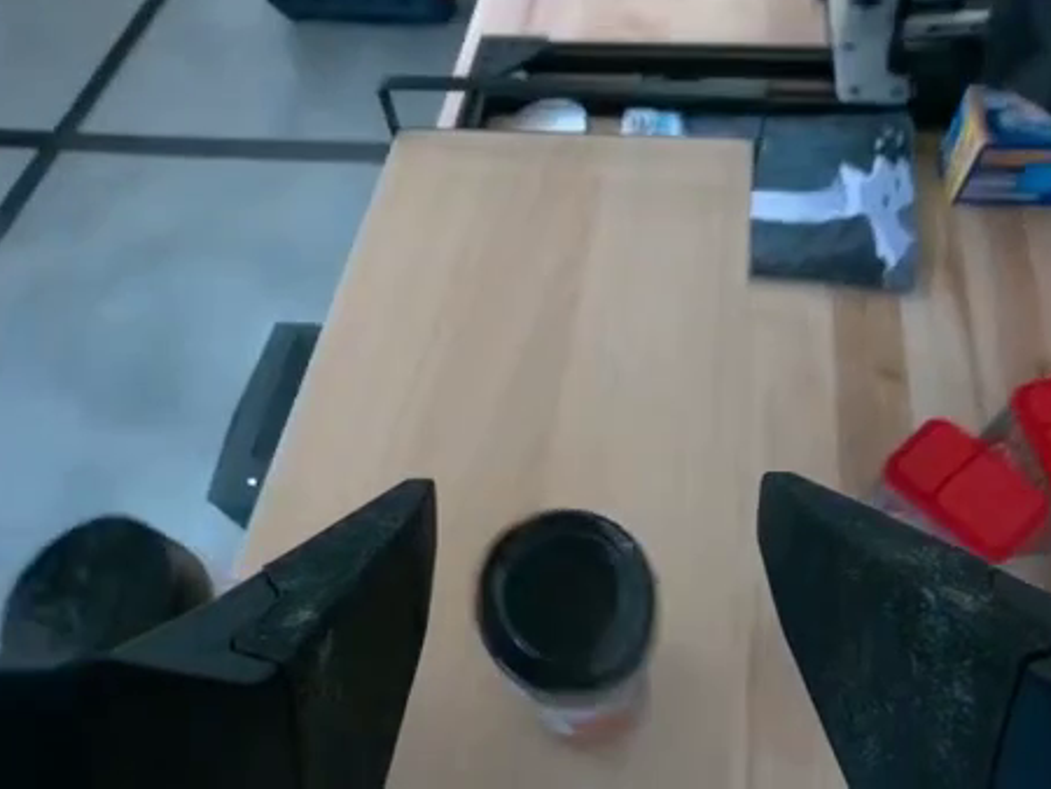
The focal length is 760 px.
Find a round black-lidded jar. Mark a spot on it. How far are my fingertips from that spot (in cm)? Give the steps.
Where the fingertips would meet: pixel (596, 507), depth ≈ 11.0 cm
Round black-lidded jar: pixel (564, 605), depth ≈ 17.8 cm
Forward = object depth − fingertip depth = 17.8 − 11.0 = 6.8 cm
Right of the fingertips ≈ -0.1 cm
Down from the fingertips ≈ 3.5 cm
Total distance = √(forward² + right² + down²) = √(6.8² + (-0.1)² + 3.5²) = 7.6 cm
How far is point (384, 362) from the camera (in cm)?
35.0
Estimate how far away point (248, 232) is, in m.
1.762
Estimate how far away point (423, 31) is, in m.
2.111
